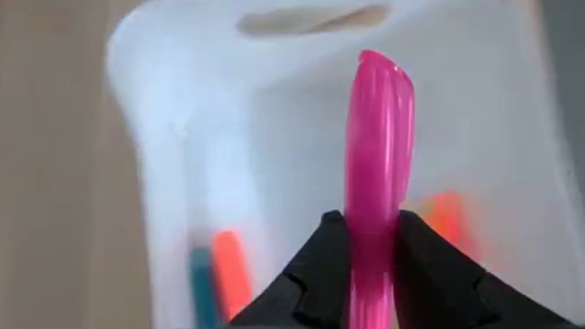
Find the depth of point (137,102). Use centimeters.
16.0 cm.
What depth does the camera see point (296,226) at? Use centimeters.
21.1 cm.
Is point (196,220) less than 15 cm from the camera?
No.
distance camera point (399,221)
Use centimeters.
9.7 cm.
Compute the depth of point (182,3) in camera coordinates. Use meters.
0.148 m.
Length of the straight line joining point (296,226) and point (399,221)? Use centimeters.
11.7 cm.
